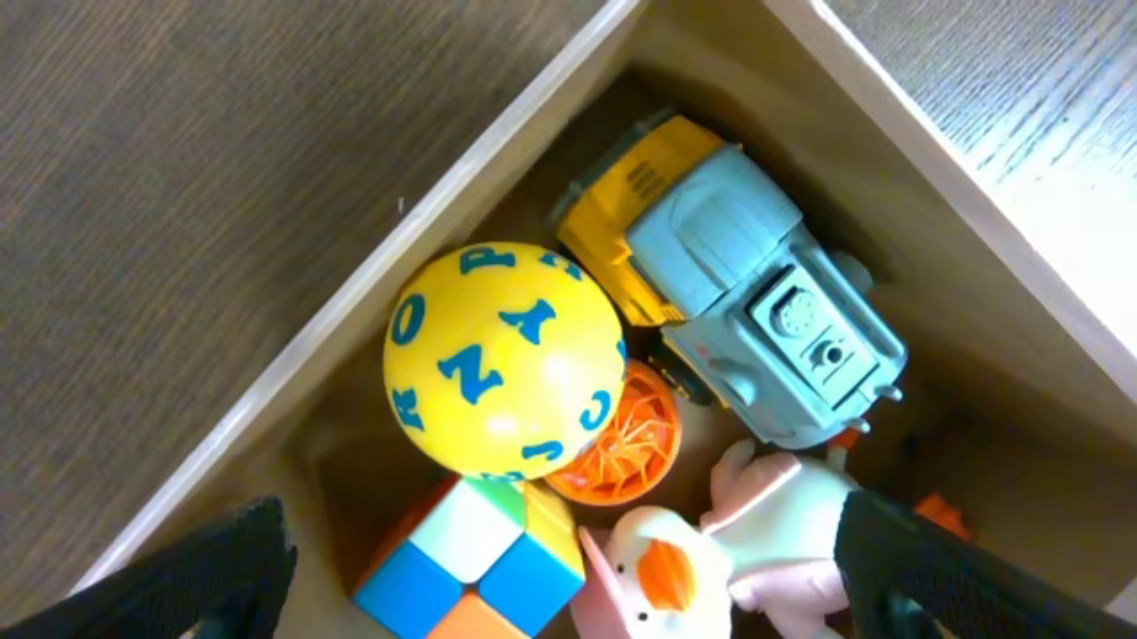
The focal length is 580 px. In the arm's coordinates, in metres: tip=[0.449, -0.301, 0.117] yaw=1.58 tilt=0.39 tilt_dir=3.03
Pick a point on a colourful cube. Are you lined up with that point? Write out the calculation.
Colourful cube: at (491, 531)
Where the gripper would land: (556, 446)
Gap right in the image ~ -0.018 m
Gap up in the image ~ -0.033 m
Image right, in the arm's axes = (cos(yaw), sin(yaw)) = (cos(1.58), sin(1.58)) = (-0.009, 1.000)
Image up, in the arm's axes = (-sin(yaw), cos(yaw)) = (-1.000, -0.009)
Move = gap right * image right + gap up * image up = -0.018 * (-0.009, 1.000) + (-0.033) * (-1.000, -0.009) = (0.033, -0.018) m
Target = tip + move = (0.449, -0.301) + (0.033, -0.018) = (0.482, -0.319) m
Length of the move = sqrt(0.033**2 + (-0.018)**2) = 0.038 m
Lined up (within 0.02 m)? 0.038 >= 0.02, so no
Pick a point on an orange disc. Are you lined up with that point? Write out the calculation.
Orange disc: at (622, 467)
Where the gripper would land: (556, 446)
Gap right in the image ~ 0.024 m
Gap up in the image ~ -0.022 m
Image right, in the arm's axes = (cos(yaw), sin(yaw)) = (cos(1.58), sin(1.58)) = (-0.009, 1.000)
Image up, in the arm's axes = (-sin(yaw), cos(yaw)) = (-1.000, -0.009)
Move = gap right * image right + gap up * image up = 0.024 * (-0.009, 1.000) + (-0.022) * (-1.000, -0.009) = (0.022, 0.024) m
Target = tip + move = (0.449, -0.301) + (0.022, 0.024) = (0.471, -0.277) m
Length of the move = sqrt(0.022**2 + 0.024**2) = 0.033 m
Lined up (within 0.02 m)? 0.033 >= 0.02, so no
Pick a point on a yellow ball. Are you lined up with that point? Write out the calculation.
Yellow ball: at (503, 348)
Where the gripper would land: (556, 446)
Gap right in the image ~ -0.012 m
Gap up in the image ~ 0.024 m
Image right, in the arm's axes = (cos(yaw), sin(yaw)) = (cos(1.58), sin(1.58)) = (-0.009, 1.000)
Image up, in the arm's axes = (-sin(yaw), cos(yaw)) = (-1.000, -0.009)
Move = gap right * image right + gap up * image up = -0.012 * (-0.009, 1.000) + 0.024 * (-1.000, -0.009) = (-0.024, -0.012) m
Target = tip + move = (0.449, -0.301) + (-0.024, -0.012) = (0.425, -0.313) m
Length of the move = sqrt((-0.024)**2 + (-0.012)**2) = 0.027 m
Lined up (within 0.02 m)? 0.027 >= 0.02, so no
